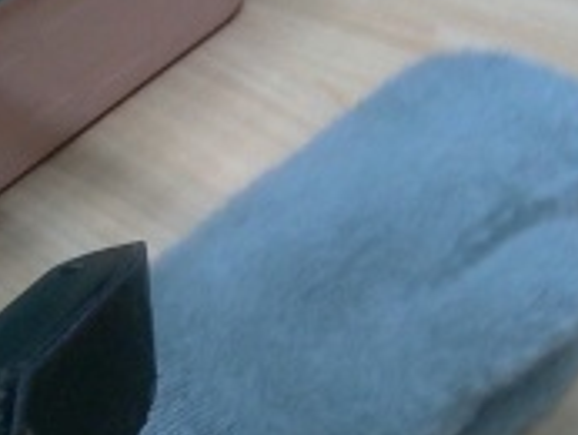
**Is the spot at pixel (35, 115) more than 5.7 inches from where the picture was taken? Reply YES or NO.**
YES.

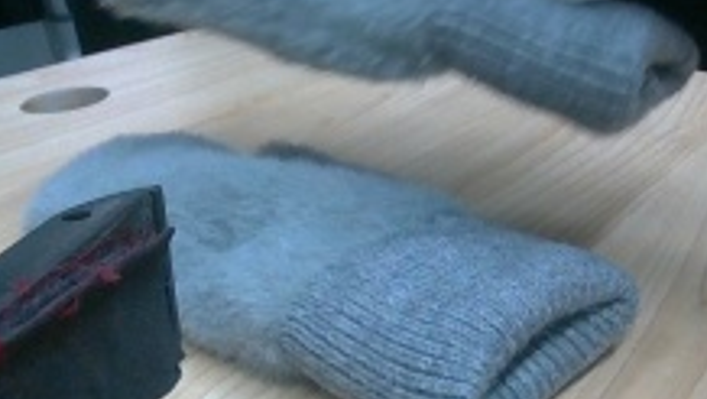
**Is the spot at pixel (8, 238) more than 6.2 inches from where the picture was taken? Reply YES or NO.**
YES.

